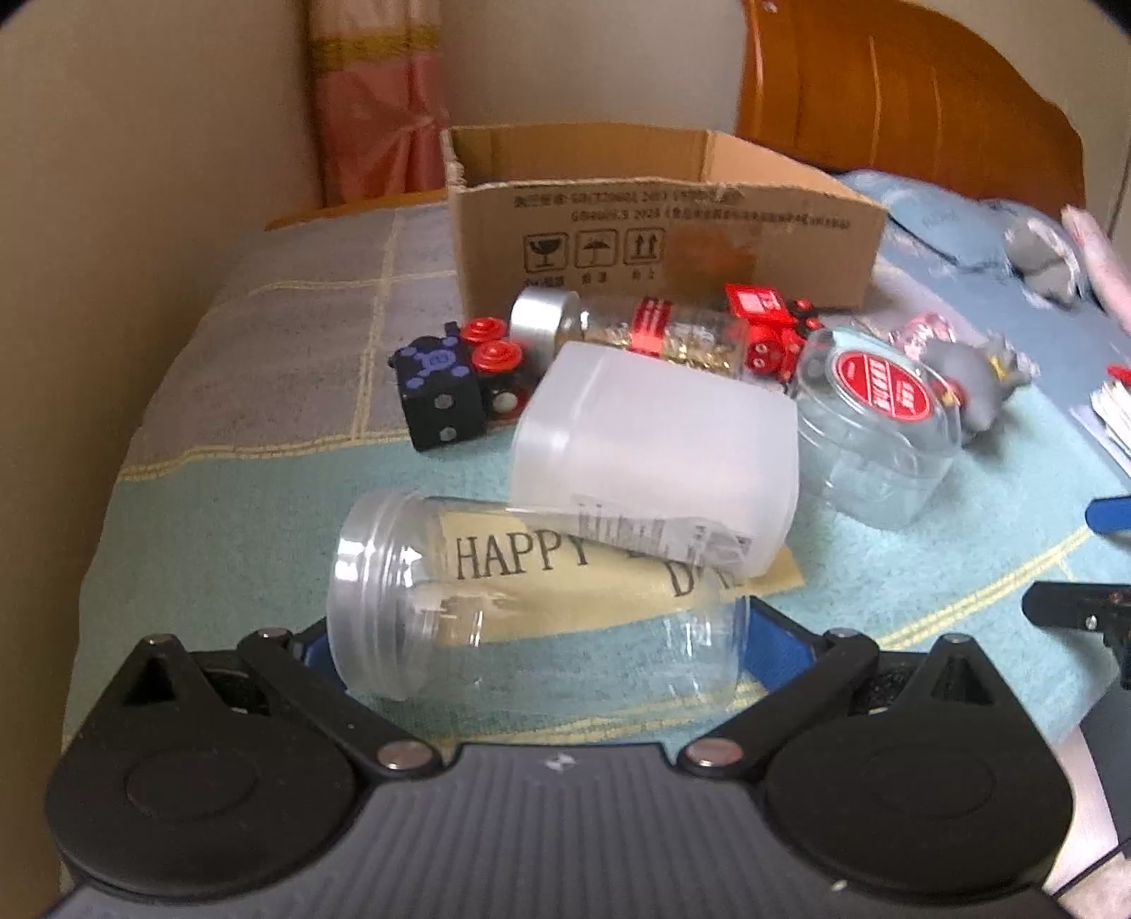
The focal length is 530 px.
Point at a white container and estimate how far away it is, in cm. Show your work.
Location: (642, 454)
Endpoints: (520, 422), (797, 495)
Apparent span = sqrt((797 - 520)^2 + (495 - 422)^2) = 286 px
True span ≈ 8.1 cm
Distance = focal length * true span / apparent span = 530 * 8.1 / 286 = 15.0 cm
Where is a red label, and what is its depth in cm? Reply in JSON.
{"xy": [881, 384], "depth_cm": 17.4}
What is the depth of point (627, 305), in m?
0.193
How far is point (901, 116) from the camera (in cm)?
89.9
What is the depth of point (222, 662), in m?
0.080
